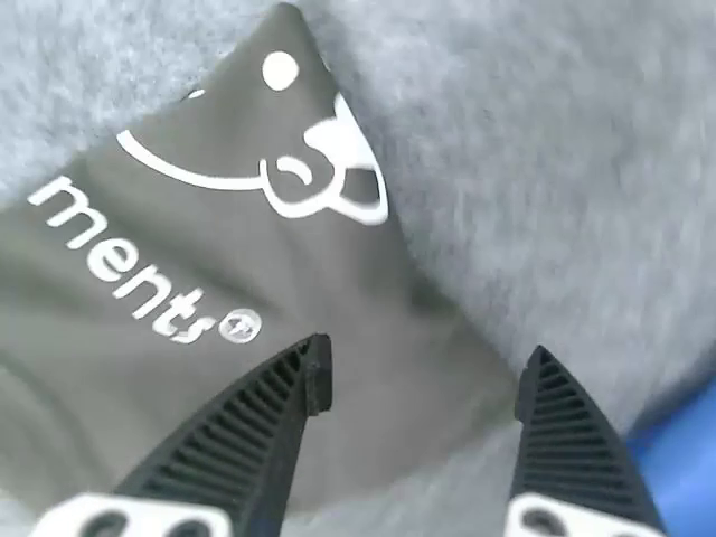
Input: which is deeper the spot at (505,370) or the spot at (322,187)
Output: spot at (505,370)
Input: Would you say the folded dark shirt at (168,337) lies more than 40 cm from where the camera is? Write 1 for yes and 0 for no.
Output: 0
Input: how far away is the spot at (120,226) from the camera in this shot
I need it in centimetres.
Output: 16.5
